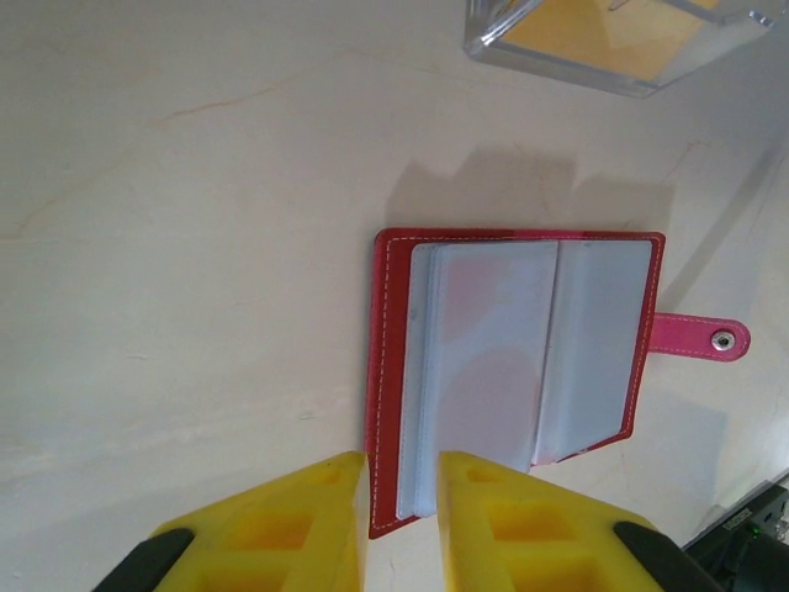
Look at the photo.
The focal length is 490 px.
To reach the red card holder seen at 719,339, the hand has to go right.
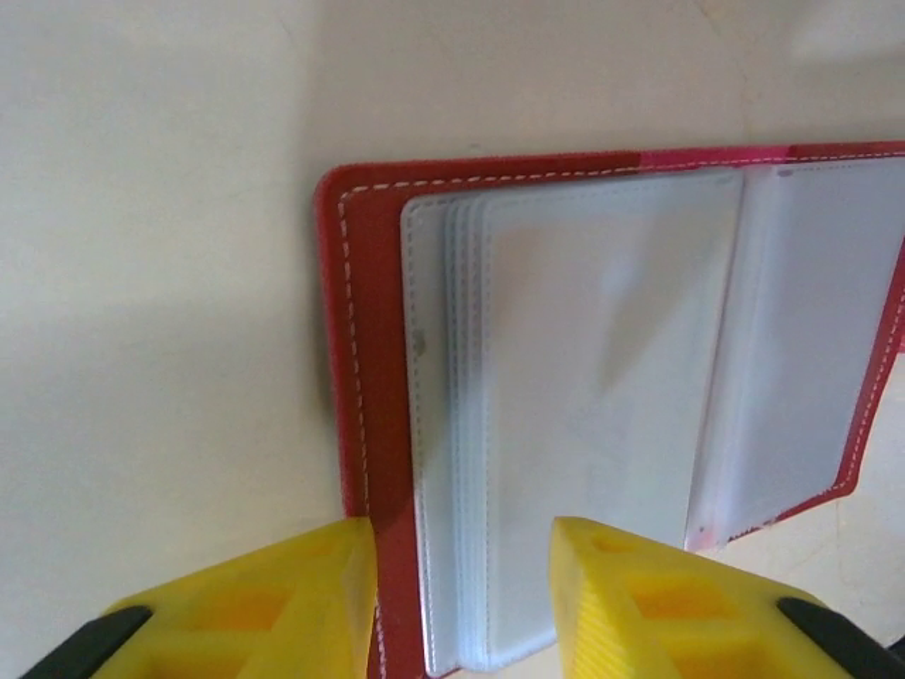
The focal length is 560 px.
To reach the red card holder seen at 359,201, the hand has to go left.
